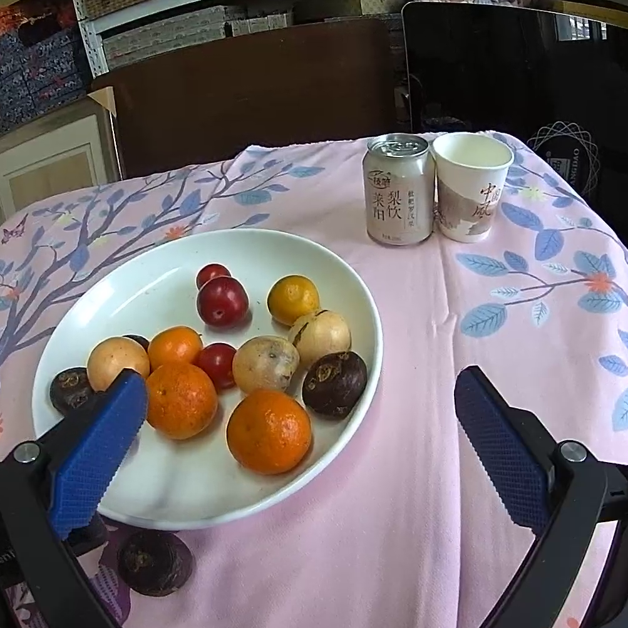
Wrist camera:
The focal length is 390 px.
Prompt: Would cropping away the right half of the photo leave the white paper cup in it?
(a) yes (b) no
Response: (b)

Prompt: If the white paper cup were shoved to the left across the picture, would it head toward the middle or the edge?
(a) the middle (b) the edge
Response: (a)

